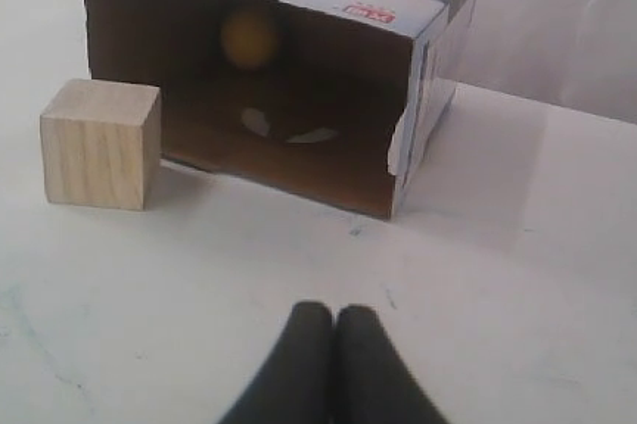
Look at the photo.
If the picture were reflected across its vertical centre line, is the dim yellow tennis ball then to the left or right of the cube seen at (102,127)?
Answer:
left
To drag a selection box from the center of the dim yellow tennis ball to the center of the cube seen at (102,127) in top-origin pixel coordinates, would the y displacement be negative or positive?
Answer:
positive
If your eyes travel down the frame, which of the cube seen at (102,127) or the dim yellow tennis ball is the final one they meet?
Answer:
the cube
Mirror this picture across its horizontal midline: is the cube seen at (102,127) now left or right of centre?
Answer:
left
